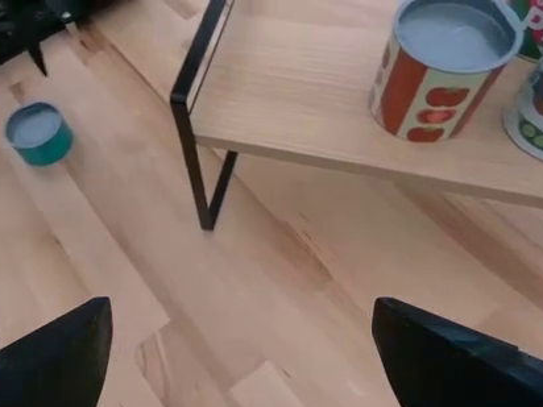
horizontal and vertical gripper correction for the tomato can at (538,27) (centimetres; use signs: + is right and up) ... +19.4, +8.6
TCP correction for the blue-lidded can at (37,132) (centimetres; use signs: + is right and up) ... -19.7, +0.2
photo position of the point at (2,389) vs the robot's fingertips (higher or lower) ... lower
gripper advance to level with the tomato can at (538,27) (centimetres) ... 19.9
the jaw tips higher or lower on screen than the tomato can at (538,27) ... lower
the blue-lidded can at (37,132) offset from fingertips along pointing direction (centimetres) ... 37.4
